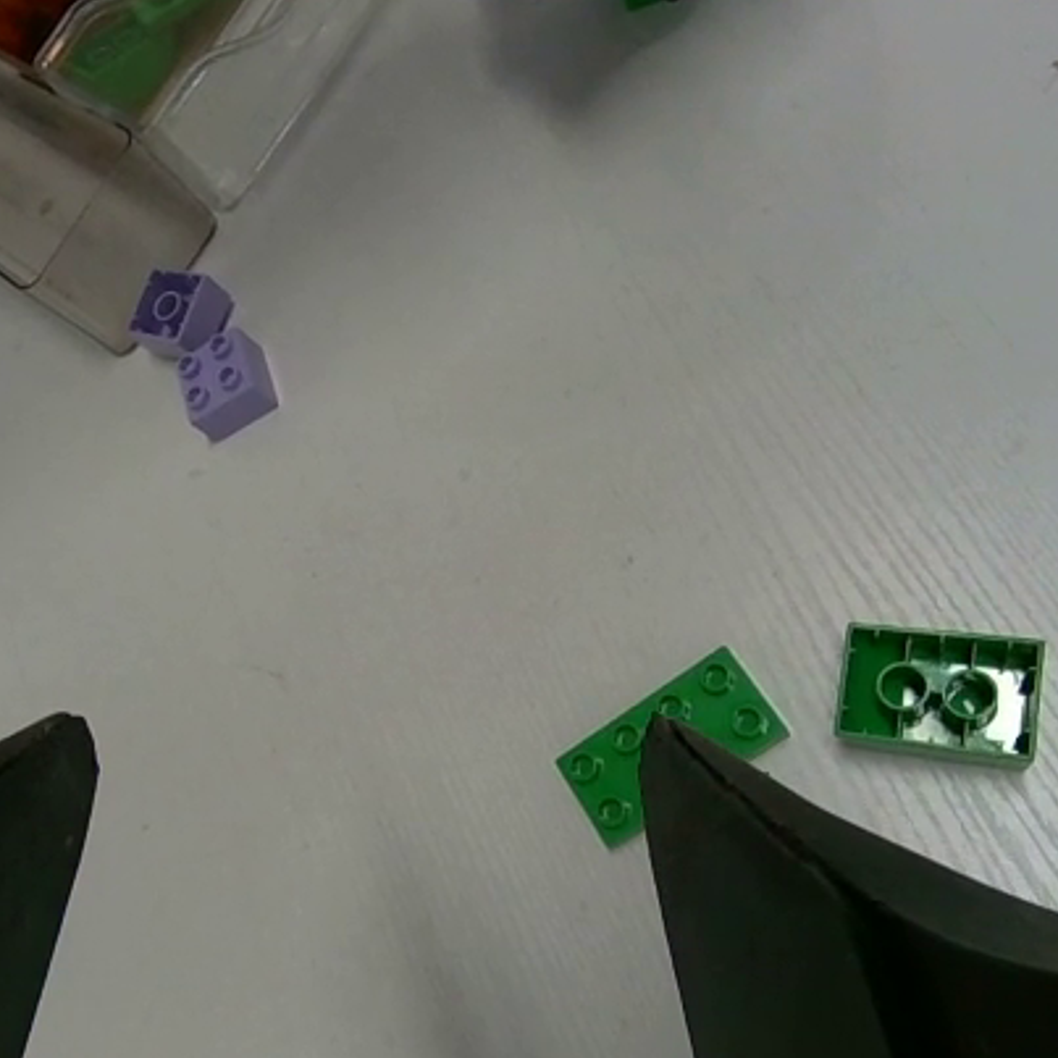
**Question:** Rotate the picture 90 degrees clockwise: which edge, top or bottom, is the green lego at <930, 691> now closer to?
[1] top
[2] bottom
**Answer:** 2

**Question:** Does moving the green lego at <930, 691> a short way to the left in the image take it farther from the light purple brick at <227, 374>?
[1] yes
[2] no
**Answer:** 2

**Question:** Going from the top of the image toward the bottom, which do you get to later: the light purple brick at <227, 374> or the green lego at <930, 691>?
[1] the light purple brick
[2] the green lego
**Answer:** 2

